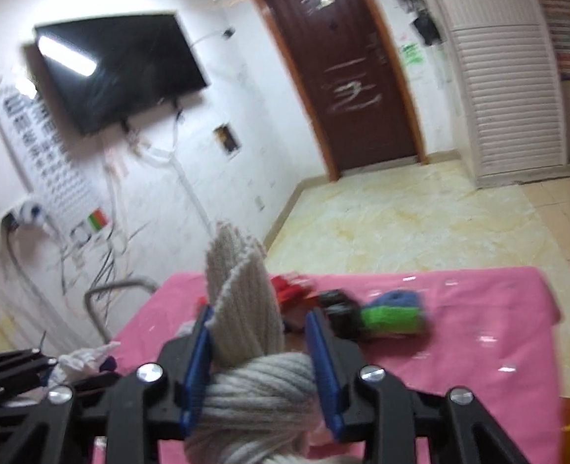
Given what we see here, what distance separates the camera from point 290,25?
2080mm

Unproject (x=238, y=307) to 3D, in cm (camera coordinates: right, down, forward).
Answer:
(-1.6, 2.7, 10.4)

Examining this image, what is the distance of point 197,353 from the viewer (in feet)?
0.285

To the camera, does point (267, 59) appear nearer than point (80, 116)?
No

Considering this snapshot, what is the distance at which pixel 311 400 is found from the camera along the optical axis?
0.094 m

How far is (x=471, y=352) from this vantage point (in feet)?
0.696

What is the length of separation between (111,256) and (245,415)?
113.6 cm

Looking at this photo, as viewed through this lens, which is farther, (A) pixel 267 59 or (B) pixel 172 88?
(A) pixel 267 59

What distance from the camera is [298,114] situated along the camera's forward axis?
2458mm

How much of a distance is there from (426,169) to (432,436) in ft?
8.169

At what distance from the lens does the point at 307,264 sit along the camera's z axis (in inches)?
69.77

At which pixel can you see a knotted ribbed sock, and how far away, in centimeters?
(255, 402), 8.5 centimeters

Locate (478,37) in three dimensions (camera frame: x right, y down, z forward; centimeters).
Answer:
(113.3, -111.5, 120.7)

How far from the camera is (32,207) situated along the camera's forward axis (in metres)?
0.708

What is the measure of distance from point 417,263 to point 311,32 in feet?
6.314

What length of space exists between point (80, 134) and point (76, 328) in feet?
2.294

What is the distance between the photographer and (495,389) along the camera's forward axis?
0.173m

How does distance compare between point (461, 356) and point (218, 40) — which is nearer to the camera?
point (461, 356)
